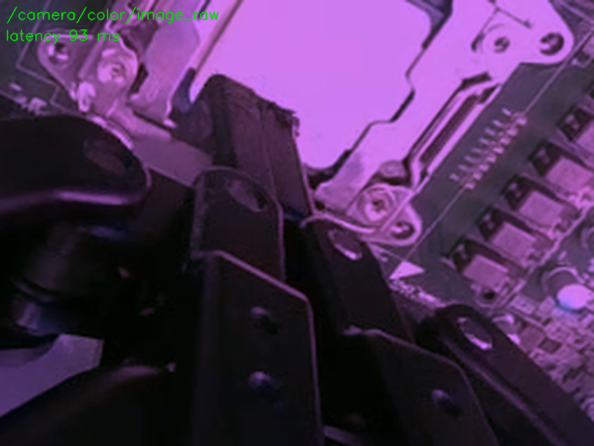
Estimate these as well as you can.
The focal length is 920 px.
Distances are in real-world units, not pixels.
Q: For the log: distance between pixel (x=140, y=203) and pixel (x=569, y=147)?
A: 14 cm
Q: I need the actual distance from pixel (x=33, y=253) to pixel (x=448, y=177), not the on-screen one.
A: 15 cm
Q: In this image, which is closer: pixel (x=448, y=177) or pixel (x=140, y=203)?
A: Pixel (x=140, y=203)
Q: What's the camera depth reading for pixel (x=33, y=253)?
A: 10 cm
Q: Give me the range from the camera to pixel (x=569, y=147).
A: 23 cm
